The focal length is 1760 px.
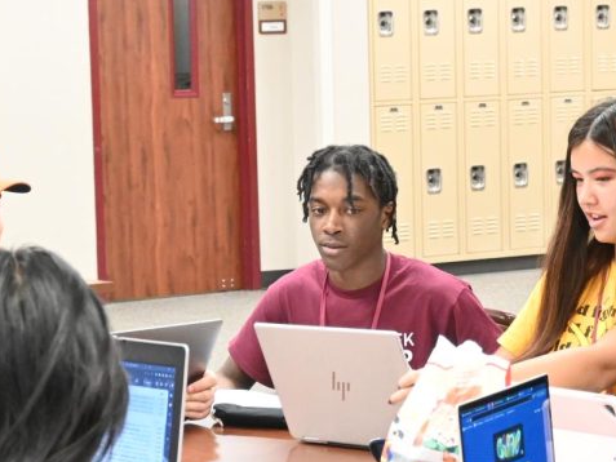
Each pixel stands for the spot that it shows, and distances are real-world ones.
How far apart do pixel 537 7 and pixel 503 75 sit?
1.58 feet

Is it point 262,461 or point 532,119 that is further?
point 532,119

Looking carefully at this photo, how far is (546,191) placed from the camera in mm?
11107

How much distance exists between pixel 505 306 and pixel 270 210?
5.34ft

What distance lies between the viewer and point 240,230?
10.3 meters

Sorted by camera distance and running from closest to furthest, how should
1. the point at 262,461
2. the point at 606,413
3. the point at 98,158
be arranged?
the point at 606,413
the point at 262,461
the point at 98,158

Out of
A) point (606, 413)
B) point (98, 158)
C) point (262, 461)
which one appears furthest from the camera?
point (98, 158)

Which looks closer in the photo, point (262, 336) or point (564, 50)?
point (262, 336)

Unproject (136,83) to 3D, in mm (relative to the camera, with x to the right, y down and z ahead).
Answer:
(-971, -836, 9919)

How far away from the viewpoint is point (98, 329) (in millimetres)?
1771

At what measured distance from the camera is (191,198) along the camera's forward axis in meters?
10.2

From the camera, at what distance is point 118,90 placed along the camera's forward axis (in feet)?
32.3

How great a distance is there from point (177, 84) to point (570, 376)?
22.9 feet

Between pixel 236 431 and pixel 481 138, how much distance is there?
24.0 ft

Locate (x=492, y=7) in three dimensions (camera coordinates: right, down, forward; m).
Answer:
(1.11, -1.35, 10.74)

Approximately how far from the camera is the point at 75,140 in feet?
31.8

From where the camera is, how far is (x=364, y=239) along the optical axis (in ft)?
12.7

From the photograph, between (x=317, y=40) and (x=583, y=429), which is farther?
(x=317, y=40)

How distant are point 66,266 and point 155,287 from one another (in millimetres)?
8361

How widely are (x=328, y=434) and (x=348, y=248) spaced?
59 centimetres

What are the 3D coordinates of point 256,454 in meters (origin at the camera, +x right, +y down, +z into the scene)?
(-0.10, 0.43, 3.35)

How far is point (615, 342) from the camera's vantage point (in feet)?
10.7

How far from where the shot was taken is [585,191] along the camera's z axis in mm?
3451
